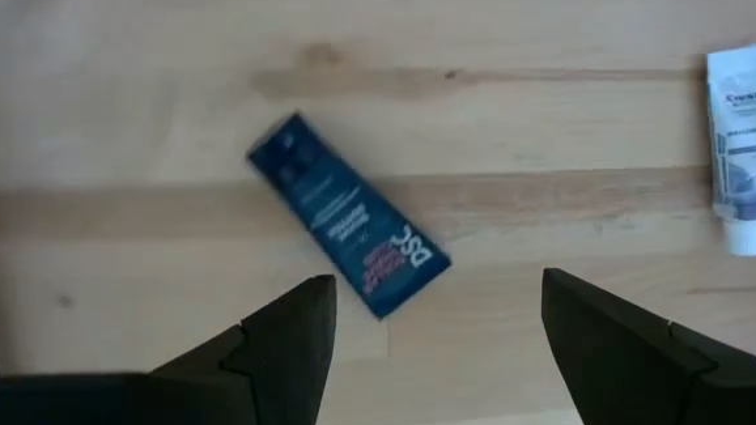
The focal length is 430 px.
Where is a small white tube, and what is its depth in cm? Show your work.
Pixel: (747, 69)
Edges: (747, 47), (747, 255)
Size in the image = 255 - 47 = 208 px
Actual size ~ 10.3 cm
Depth = focal length * actual size / size in the image = 430 * 10.3 / 208 = 21.3 cm
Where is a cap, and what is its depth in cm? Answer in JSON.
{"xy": [747, 232], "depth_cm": 21.1}
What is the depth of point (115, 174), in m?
0.183
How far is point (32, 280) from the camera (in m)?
0.190
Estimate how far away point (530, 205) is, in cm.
21.2
